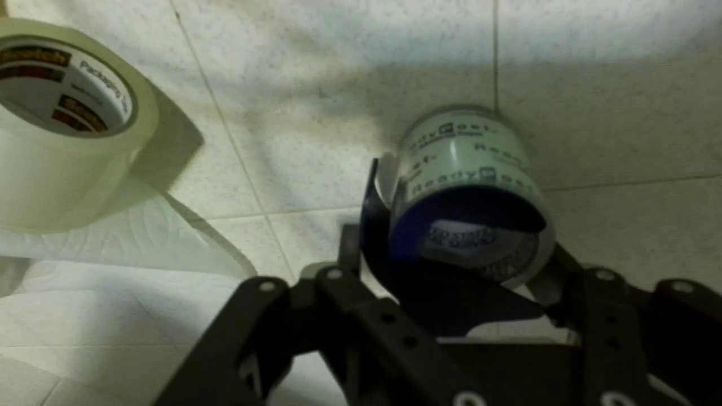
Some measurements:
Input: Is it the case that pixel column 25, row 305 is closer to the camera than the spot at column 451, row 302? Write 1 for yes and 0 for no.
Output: 0
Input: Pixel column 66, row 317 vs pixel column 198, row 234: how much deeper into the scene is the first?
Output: Close to 3.2 in.
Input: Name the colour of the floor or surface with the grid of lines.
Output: The tiled surface is off-white with faint grey speckles.
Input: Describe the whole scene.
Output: A black gripper reaches in from the bottom of the view, with its fingers around a roll of printed tape that has a dark blue part. Another, pale roll of packaging tape stands at the left, near some white textured material that looks like paper towel. Everything rests on a light tiled surface with soft shadows across it.
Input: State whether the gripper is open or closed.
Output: The gripper is partly open, with its fingers spread around an object.
